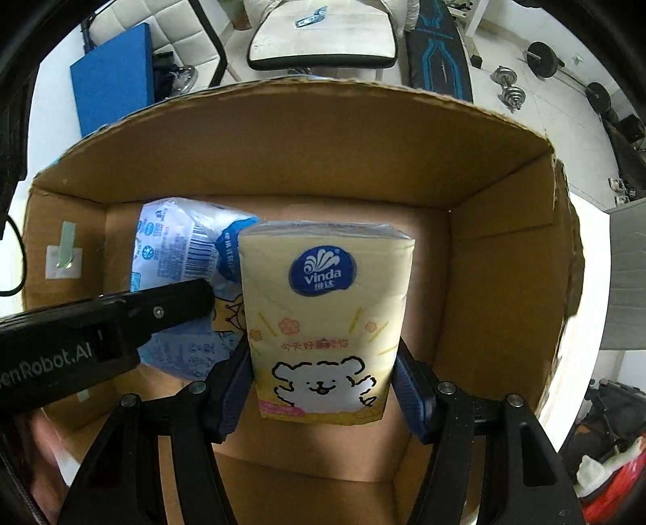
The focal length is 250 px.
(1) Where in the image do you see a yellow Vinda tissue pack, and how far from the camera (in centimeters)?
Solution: (327, 315), 8.5 cm
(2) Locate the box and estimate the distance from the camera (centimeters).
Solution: (505, 259), 8.9 cm
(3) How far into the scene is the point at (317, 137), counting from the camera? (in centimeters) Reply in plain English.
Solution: The z-distance from the camera to the point at (317, 137) is 8.8 cm.
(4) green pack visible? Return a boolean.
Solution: false
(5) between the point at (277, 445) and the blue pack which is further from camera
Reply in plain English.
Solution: Depth comparison of the point at (277, 445) and the blue pack: the farther is the point at (277, 445).
